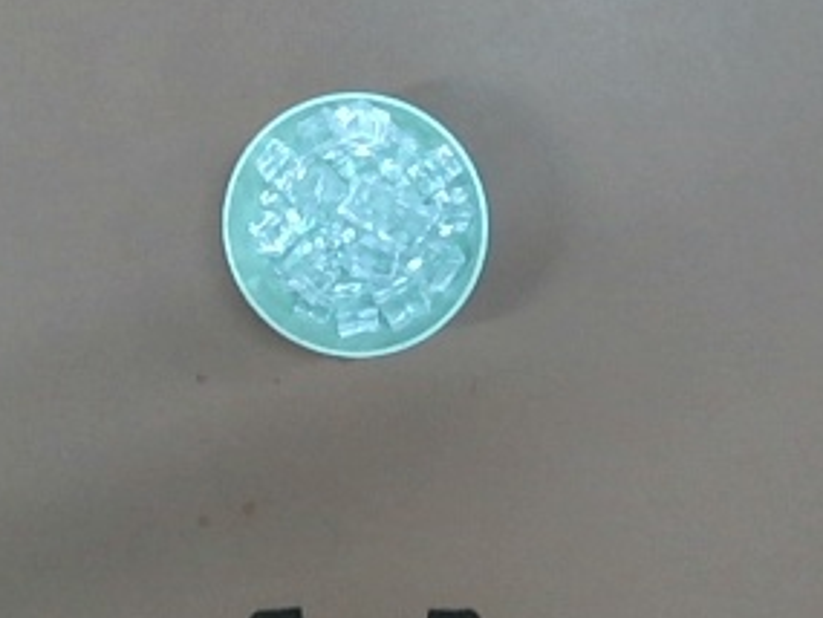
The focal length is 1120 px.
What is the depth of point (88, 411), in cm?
63.6
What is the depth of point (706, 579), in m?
0.635
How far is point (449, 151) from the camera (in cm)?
56.8
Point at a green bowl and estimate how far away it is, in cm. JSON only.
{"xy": [261, 281], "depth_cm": 58.0}
